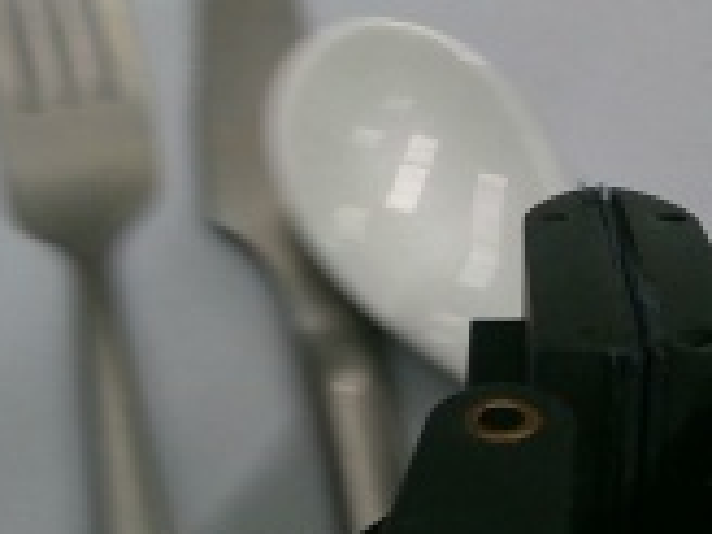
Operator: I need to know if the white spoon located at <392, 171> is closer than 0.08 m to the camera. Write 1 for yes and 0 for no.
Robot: 0
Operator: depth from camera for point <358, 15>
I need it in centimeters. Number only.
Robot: 18.2
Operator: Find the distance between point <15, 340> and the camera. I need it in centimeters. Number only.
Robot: 14.8
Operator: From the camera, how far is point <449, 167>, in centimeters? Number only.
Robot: 14.6
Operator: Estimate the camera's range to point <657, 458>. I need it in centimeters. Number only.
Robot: 7.5
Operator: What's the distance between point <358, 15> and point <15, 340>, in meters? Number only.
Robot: 0.084
